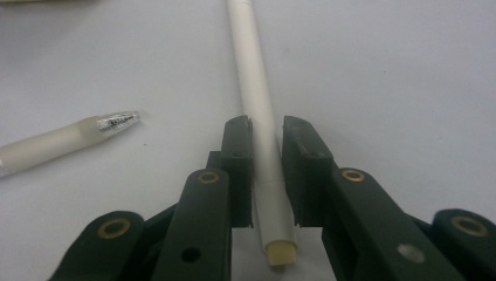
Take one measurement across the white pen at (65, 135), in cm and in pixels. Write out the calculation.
Actual size: about 1.1 cm
Opposite edges: (63, 127), (71, 151)
Size in the image = sqrt((71 - 63)^2 + (151 - 127)^2) = 25 px
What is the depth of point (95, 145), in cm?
11.2
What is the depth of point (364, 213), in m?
0.057
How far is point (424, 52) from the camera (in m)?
0.129
